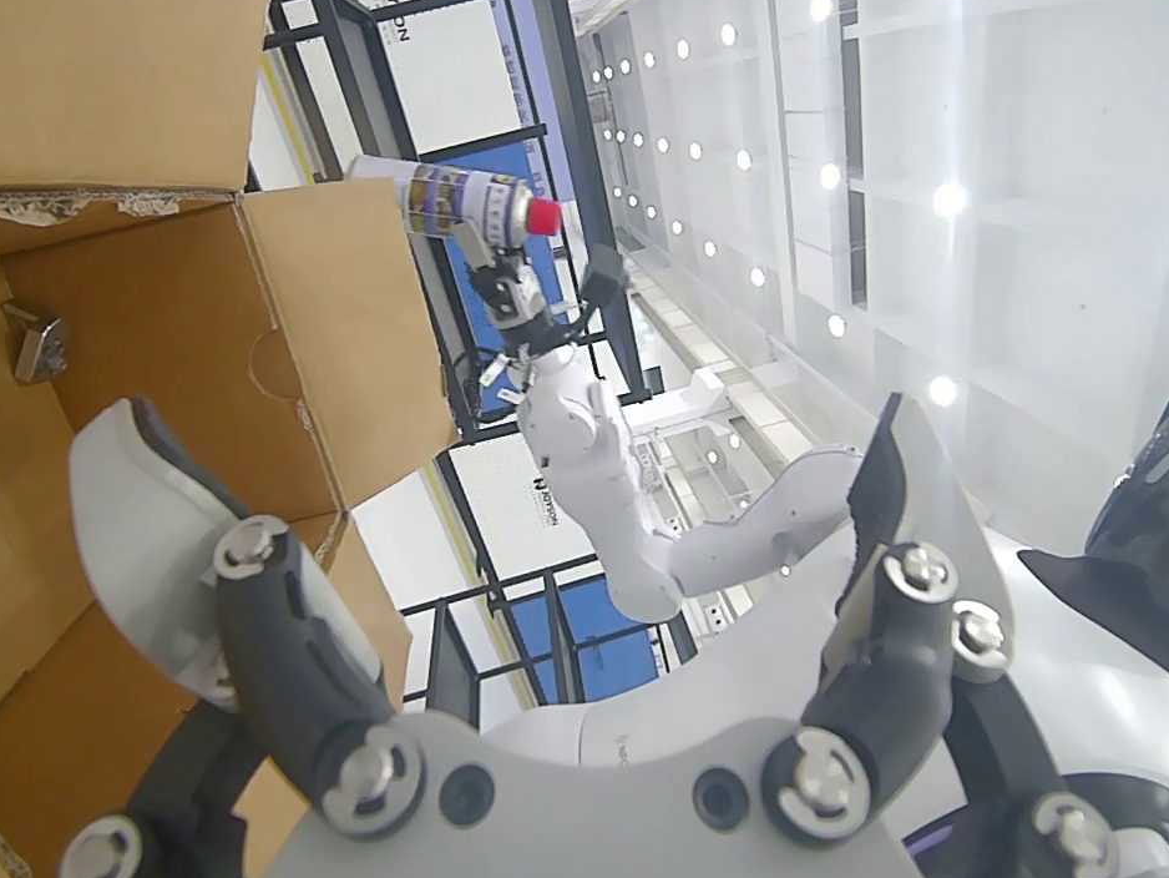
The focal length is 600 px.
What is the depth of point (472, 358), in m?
1.345
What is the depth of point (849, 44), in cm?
585.2
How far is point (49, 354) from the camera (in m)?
0.358
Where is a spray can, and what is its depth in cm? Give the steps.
Position in the image: (436, 197)
Edges: (448, 236), (459, 168)
Size in the image = sqrt((459 - 448)**2 + (236 - 168)**2) = 69 px
Physical size ~ 7.2 cm
Distance = focal length * physical size / size in the image = 600 * 7.2 / 69 = 62.6 cm
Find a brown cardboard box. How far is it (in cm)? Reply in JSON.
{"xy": [49, 50], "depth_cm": 18.7}
